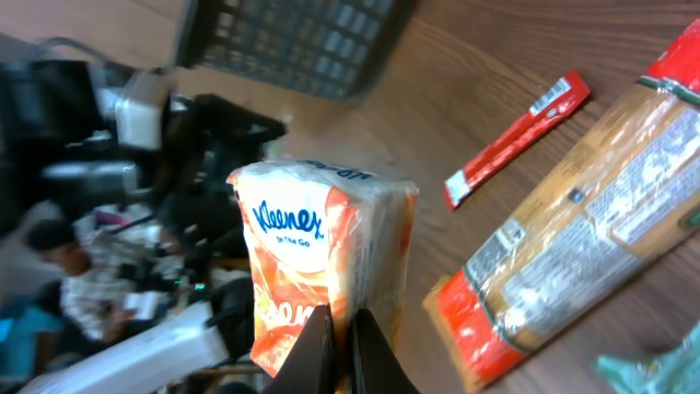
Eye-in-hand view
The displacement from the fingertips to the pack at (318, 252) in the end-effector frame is 1 centimeter to the left, 2 centimeters up and 1 centimeter forward.
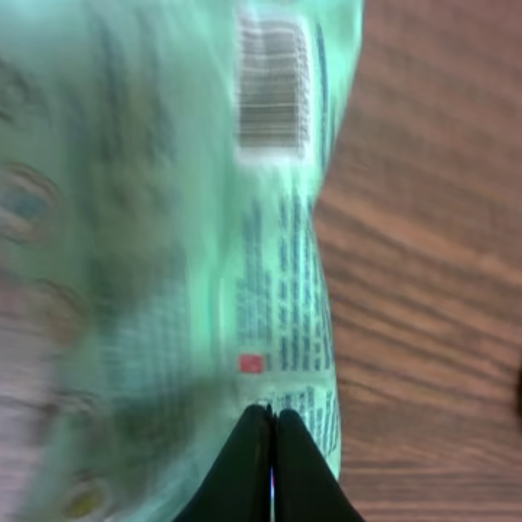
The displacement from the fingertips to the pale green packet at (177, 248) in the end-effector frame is 2 centimeters to the left, 3 centimeters up and 3 centimeters forward.
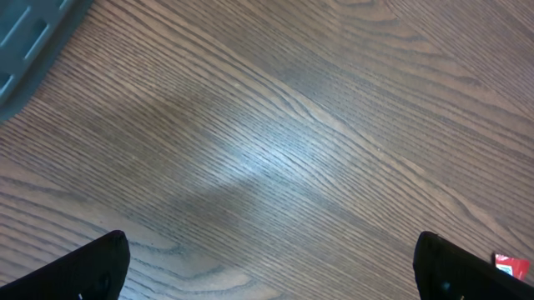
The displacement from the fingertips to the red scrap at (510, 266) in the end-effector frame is 26 centimeters to the right, 17 centimeters down and 14 centimeters forward.
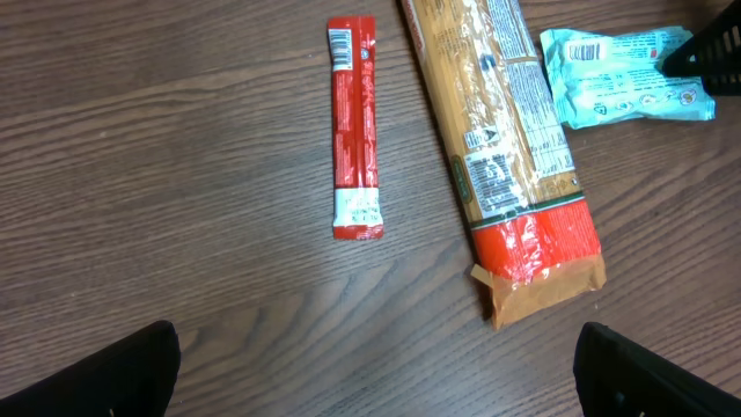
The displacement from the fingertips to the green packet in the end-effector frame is 19 centimeters to the right, 4 centimeters up and 22 centimeters forward.
